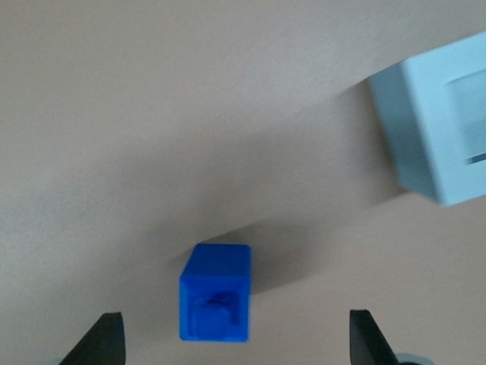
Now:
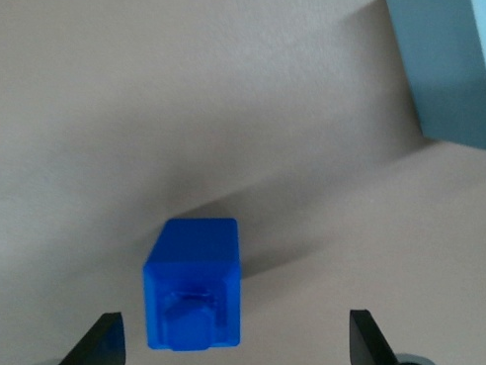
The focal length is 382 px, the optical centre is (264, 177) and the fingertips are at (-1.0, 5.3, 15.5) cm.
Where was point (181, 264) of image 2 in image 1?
[207, 277]
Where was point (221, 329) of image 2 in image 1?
[234, 327]
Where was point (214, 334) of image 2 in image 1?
[229, 330]
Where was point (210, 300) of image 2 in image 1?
[227, 304]
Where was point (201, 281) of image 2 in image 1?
[221, 290]
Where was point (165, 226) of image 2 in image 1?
[195, 248]
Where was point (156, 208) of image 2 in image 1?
[187, 234]
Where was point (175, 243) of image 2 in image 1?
[202, 262]
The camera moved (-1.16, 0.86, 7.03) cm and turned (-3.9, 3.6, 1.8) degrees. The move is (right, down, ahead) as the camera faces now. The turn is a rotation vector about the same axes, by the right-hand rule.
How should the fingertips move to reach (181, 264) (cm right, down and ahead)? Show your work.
Same point in image 1: (207, 277)
Lens distortion: small
Corrected for the turn = (207, 277) rotated by (3.9, -3.6, -1.8) degrees = (186, 253)
Disparity in y = 253 − 264 = -11 px
Pixels from centre = 253 − 177 = 76 px
Depth = (focal length × move down − pixels from centre × move ahead) / disparity = (382 × 0.86 − 76 × 7.03) / (-11) = (328.52 − 534.28) / (-11) = -205.76 / (-11) = 18.7 cm
Right of the camera = (x − centre x) × depth / focal length = (181 − 264) × 18.7 / 382 = -4.1 cm
Down from the camera = (y − centre y) × depth / focal length = (264 − 177) × 18.7 / 382 = 4.3 cm
Offset = (right, down, depth) − fingertips = (-4.1, 4.3, 18.7) − (-1.0, 5.3, 15.5) = (-3.1, -1.0, 3.2) cm
Between the fingers? no
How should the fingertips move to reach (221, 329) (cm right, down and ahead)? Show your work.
Same point in image 1: (234, 327)
Lens distortion: small
Corrected for the turn = (234, 327) rotated by (3.9, -3.6, -1.8) degrees = (215, 300)
Disparity in y = 300 − 329 = -29 px
Pixels from centre = 300 − 177 = 123 px
Depth = (focal length × move down − pixels from centre × move ahead) / disparity = (382 × 0.86 − 123 × 7.03) / (-29) = (328.52 − 864.69) / (-29) = -536.17 / (-29) = 18.5 cm
Right of the camera = (x − centre x) × depth / focal length = (221 − 264) × 18.5 / 382 = -2.1 cm
Down from the camera = (y − centre y) × depth / focal length = (329 − 177) × 18.5 / 382 = 7.4 cm
Offset = (right, down, depth) − fingertips = (-2.1, 7.4, 18.5) − (-1.0, 5.3, 15.5) = (-1.1, 2.1, 3.0) cm
Between the fingers? no
